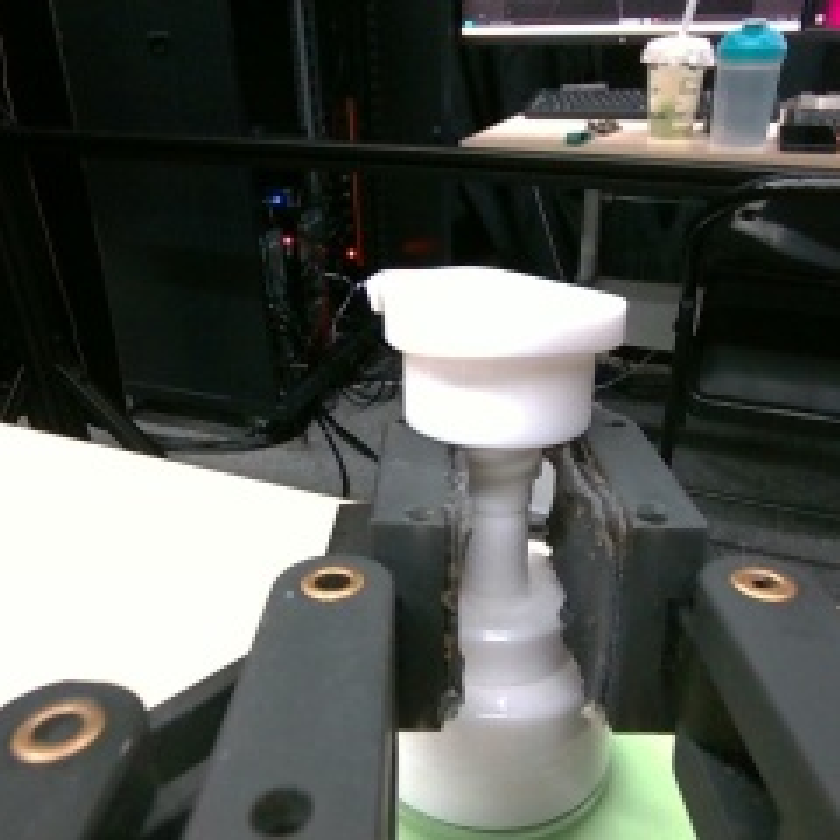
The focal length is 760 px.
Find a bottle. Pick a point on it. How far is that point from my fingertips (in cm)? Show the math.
Where the fingertips would meet: pixel (499, 463), depth ≈ 11.2 cm
Bottle: pixel (754, 47), depth ≈ 100.1 cm
Ahead = object depth − fingertip depth = 100.1 − 11.2 = 88.9 cm
Right of the fingertips ≈ 40.8 cm
Down from the fingertips ≈ -49.9 cm
Distance = √(ahead² + right² + down²) = √(88.9² + 40.8² + (-49.9)²) = 109.8 cm
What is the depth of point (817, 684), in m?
0.059
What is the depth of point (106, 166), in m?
1.604
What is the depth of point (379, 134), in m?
1.994
